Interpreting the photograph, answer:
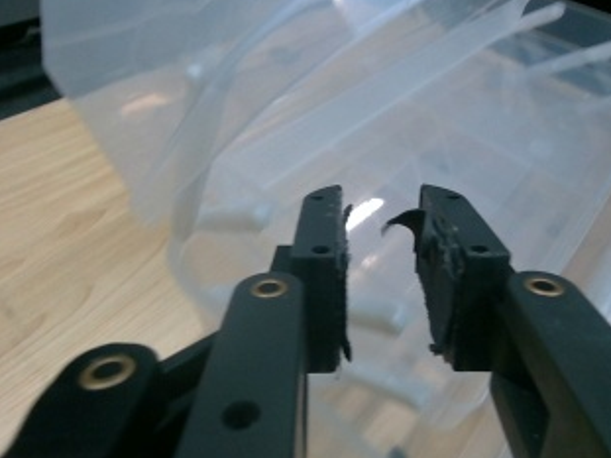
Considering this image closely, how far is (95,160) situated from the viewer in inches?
16.57

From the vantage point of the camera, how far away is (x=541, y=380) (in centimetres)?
5.9

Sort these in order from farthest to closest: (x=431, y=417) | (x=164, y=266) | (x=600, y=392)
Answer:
(x=164, y=266) → (x=431, y=417) → (x=600, y=392)

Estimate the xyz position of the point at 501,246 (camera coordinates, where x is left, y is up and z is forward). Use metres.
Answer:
(-0.038, -0.003, 0.079)

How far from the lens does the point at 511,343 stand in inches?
2.82

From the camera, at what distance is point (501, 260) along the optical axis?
76mm

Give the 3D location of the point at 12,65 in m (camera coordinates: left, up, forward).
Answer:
(1.116, 0.627, 1.755)

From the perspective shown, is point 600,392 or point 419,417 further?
point 419,417

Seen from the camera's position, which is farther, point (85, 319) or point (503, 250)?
point (85, 319)

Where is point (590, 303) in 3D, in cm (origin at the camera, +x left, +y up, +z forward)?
(-4.8, -1.3, 6.7)

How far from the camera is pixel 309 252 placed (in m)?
0.084

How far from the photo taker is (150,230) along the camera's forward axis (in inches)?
14.23

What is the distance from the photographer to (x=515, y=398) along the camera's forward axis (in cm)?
7.1

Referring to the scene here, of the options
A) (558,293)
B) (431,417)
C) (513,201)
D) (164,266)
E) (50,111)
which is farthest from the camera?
(50,111)

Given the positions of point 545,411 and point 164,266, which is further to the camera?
point 164,266

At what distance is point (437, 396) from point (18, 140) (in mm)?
441

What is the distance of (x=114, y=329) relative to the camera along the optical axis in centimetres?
30.3

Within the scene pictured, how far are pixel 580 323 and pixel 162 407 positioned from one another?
0.213 ft

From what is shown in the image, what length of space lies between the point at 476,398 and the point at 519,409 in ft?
0.737

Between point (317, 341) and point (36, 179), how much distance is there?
0.400 metres

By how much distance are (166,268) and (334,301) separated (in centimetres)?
27.8

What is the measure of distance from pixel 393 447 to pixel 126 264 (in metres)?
0.233

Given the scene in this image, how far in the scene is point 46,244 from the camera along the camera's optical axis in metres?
0.353
